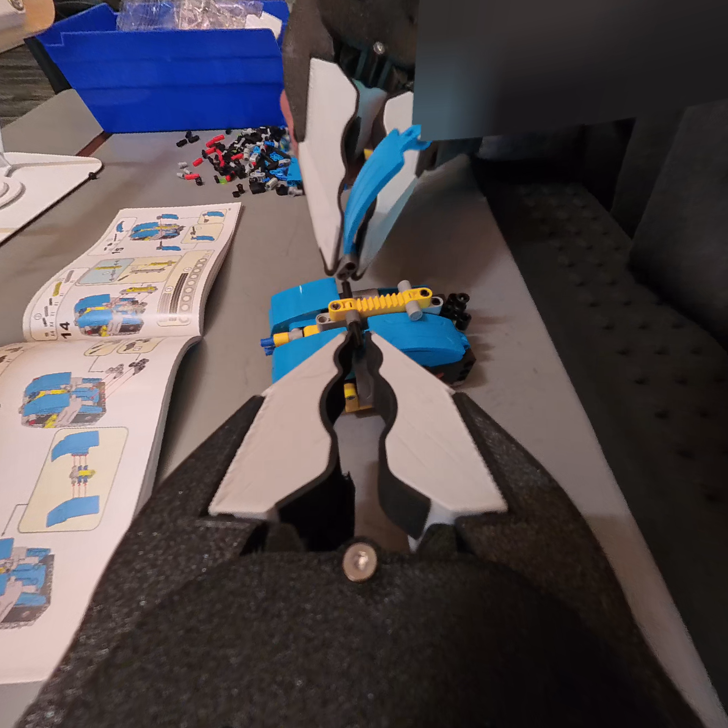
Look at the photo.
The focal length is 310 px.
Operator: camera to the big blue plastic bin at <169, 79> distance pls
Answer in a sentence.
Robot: From the viewpoint of this photo, the big blue plastic bin at <169, 79> is 0.395m away.
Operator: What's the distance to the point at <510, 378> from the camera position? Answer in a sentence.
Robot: From the viewpoint of this photo, the point at <510, 378> is 0.208m away.
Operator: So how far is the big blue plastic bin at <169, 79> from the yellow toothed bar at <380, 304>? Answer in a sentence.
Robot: The 3D distance between the big blue plastic bin at <169, 79> and the yellow toothed bar at <380, 304> comes to 0.485m.
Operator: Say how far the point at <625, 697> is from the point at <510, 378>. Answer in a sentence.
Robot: A string stretched from the point at <625, 697> to the point at <510, 378> would measure 0.185m.
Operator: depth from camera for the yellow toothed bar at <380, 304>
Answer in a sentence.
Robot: The yellow toothed bar at <380, 304> appears at a camera distance of 0.161m.
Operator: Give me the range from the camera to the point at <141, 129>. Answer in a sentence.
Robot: Looking through the camera, the point at <141, 129> is about 0.443m away.
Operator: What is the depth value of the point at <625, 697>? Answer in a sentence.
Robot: From the lens, the point at <625, 697> is about 0.039m away.
